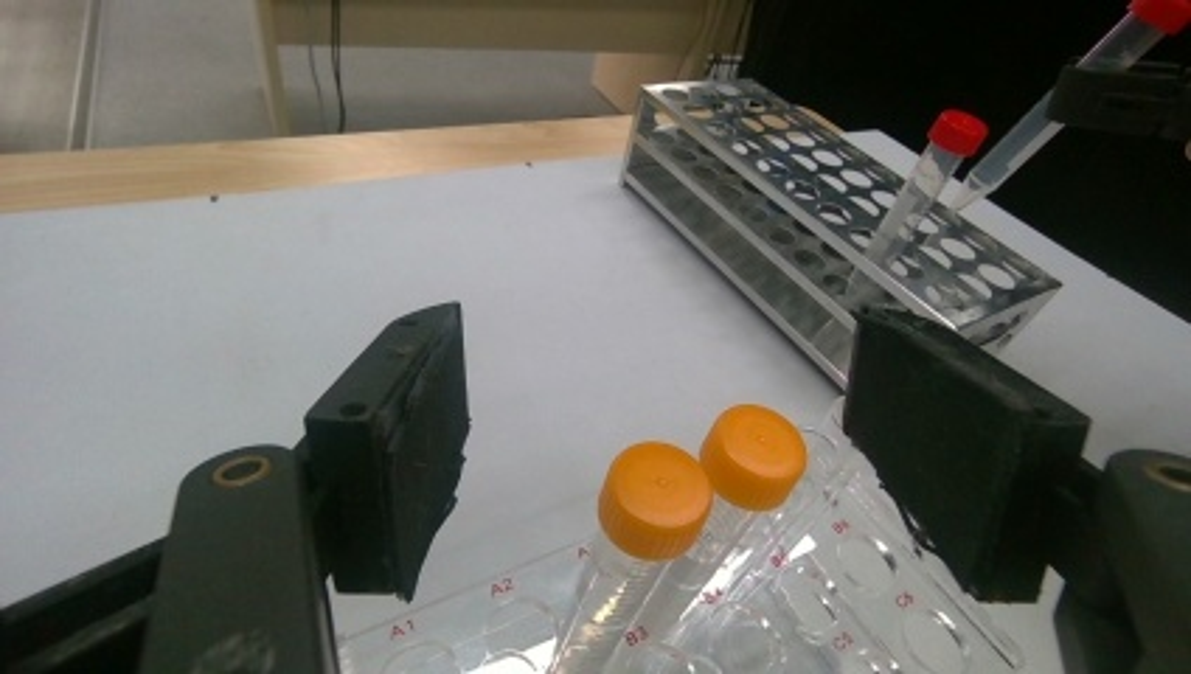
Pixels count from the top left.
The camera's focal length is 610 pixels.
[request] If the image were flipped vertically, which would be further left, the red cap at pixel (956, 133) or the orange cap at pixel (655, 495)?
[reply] The orange cap
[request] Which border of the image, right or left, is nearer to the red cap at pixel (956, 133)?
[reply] Right
